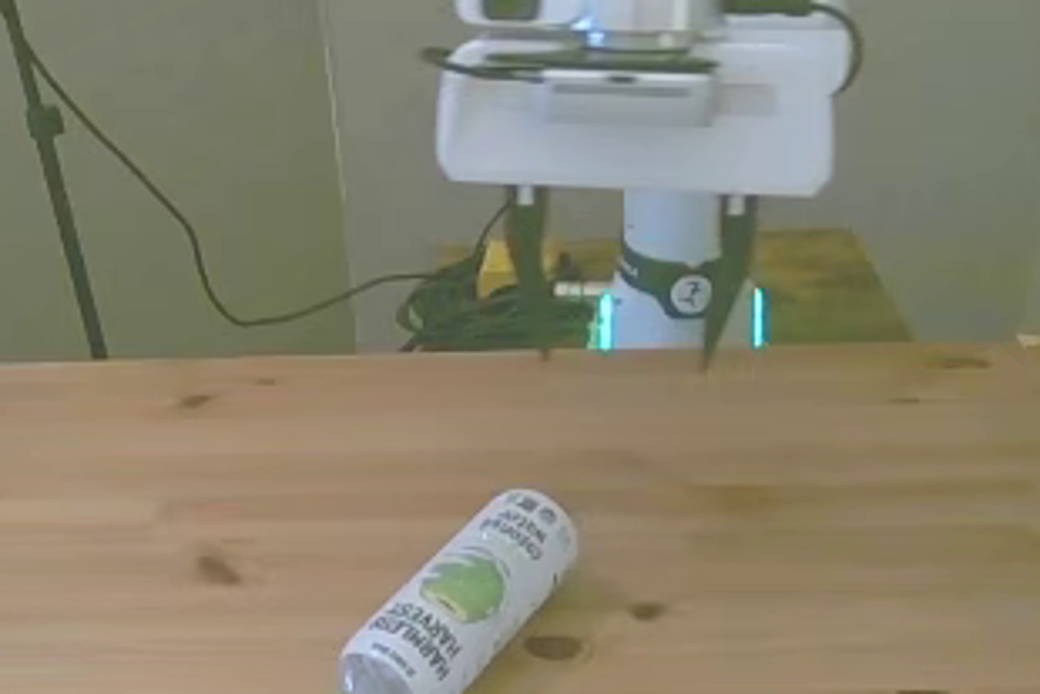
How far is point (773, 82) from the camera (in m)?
0.632
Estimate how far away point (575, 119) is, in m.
0.658
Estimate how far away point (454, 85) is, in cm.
65.9
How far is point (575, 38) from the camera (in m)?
0.644
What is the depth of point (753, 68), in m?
0.631
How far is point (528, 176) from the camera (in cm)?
67.5
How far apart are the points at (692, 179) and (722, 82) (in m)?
0.049
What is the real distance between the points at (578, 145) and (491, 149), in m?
0.045
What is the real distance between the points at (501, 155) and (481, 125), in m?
0.018
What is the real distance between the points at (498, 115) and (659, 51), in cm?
8.7
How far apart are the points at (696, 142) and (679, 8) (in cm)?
6.8
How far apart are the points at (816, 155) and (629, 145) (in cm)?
9.2
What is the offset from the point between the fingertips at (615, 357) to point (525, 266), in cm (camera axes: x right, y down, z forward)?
-5.0, -4.7, -2.0
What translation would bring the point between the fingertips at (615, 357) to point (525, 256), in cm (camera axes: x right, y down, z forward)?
-5.0, -5.2, -2.3
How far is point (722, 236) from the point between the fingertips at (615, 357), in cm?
9.1
